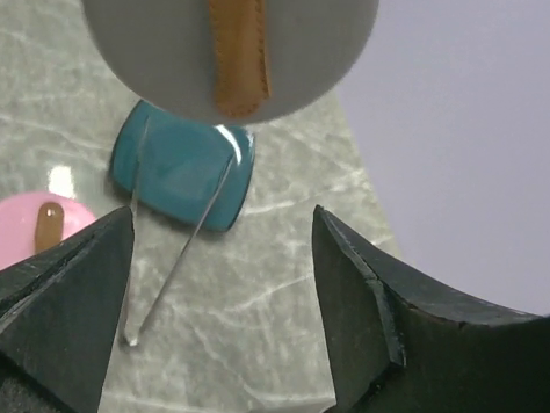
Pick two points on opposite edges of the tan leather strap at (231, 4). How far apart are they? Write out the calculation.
Real size ≈ 1.7 cm
Edge pixels: (209, 7), (264, 1)
Apparent size = √((264 − 209)² + (7 − 1)²) = 55 px
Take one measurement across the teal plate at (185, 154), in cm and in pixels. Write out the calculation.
Real size ≈ 18.8 cm
Edge pixels: (114, 148), (248, 185)
Apparent size = √((248 − 114)² + (185 − 148)²) = 139 px
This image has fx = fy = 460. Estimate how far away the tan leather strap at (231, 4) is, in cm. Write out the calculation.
Depth = focal length × real size / apparent size = 460 × 1.7 / 55 = 14.2 cm
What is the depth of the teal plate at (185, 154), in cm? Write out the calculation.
Depth = focal length × real size / apparent size = 460 × 18.8 / 139 = 62.2 cm
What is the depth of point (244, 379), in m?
0.523
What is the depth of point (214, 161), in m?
0.641
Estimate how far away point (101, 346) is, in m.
0.119
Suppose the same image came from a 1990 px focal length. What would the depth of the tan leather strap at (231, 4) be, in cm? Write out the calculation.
Depth = focal length × real size / apparent size = 1990 × 1.7 / 55 = 61.5 cm
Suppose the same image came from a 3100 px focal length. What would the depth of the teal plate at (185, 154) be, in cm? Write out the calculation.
Depth = focal length × real size / apparent size = 3100 × 18.8 / 139 = 419.3 cm
